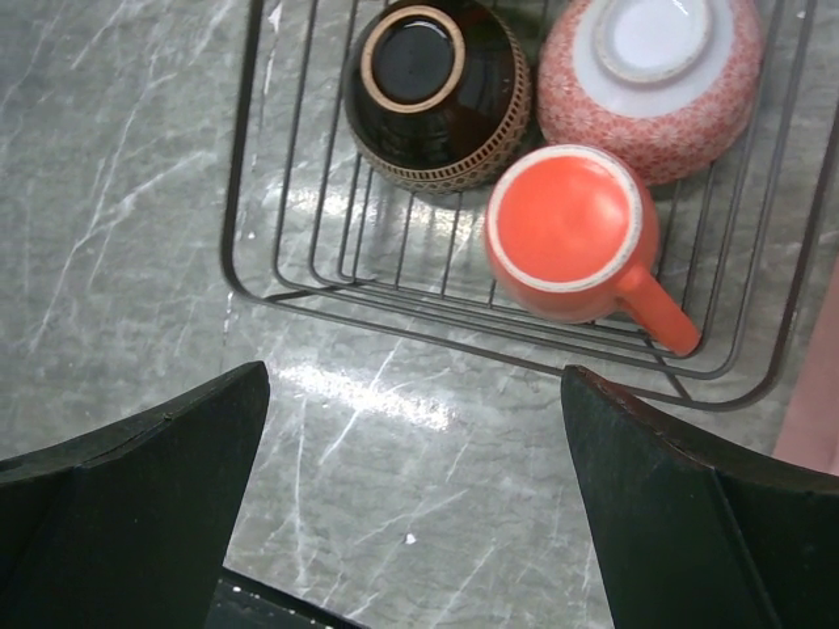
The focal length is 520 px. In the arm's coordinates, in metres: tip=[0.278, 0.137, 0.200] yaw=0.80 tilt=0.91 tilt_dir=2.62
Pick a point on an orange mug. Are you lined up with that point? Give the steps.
Orange mug: at (572, 219)
Spot straight below the gripper: (513, 341)
Gap right in the picture: about 0.042 m
Gap up in the picture: about 0.053 m
Picture right, in the arm's axes = (cos(yaw), sin(yaw)) = (cos(0.80), sin(0.80)) = (0.697, 0.717)
Picture up, in the arm's axes = (-sin(yaw), cos(yaw)) = (-0.717, 0.697)
Move = gap right * picture right + gap up * picture up = 0.042 * (0.697, 0.717) + 0.053 * (-0.717, 0.697) = (-0.009, 0.067) m
New position = tip + move = (0.278, 0.137) + (-0.009, 0.067) = (0.269, 0.204) m
Length of the move = sqrt((-0.009)^2 + 0.067^2) = 0.068 m
Lined up (within 0.02 m)? 0.068 >= 0.02, so no
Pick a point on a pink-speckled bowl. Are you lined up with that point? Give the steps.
Pink-speckled bowl: at (648, 81)
Spot straight below the gripper: (513, 341)
Gap right in the picture: about 0.072 m
Gap up in the picture: about 0.122 m
Picture right, in the arm's axes = (cos(yaw), sin(yaw)) = (cos(0.80), sin(0.80)) = (0.697, 0.717)
Picture up, in the arm's axes = (-sin(yaw), cos(yaw)) = (-0.717, 0.697)
Move = gap right * picture right + gap up * picture up = 0.072 * (0.697, 0.717) + 0.122 * (-0.717, 0.697) = (-0.037, 0.137) m
New position = tip + move = (0.278, 0.137) + (-0.037, 0.137) = (0.241, 0.274) m
Length of the move = sqrt((-0.037)^2 + 0.137^2) = 0.142 m
Lined up (within 0.02 m)? 0.142 >= 0.02, so no
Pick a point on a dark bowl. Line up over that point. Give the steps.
Dark bowl: at (438, 88)
Spot straight below the gripper: (513, 341)
Gap right in the picture: about -0.024 m
Gap up in the picture: about 0.129 m
Picture right, in the arm's axes = (cos(yaw), sin(yaw)) = (cos(0.80), sin(0.80)) = (0.697, 0.717)
Picture up, in the arm's axes = (-sin(yaw), cos(yaw)) = (-0.717, 0.697)
Move = gap right * picture right + gap up * picture up = -0.024 * (0.697, 0.717) + 0.129 * (-0.717, 0.697) = (-0.109, 0.073) m
New position = tip + move = (0.278, 0.137) + (-0.109, 0.073) = (0.169, 0.210) m
Length of the move = sqrt((-0.109)^2 + 0.073^2) = 0.131 m
Lined up before moving (within 0.02 m)? 0.131 >= 0.02, so no
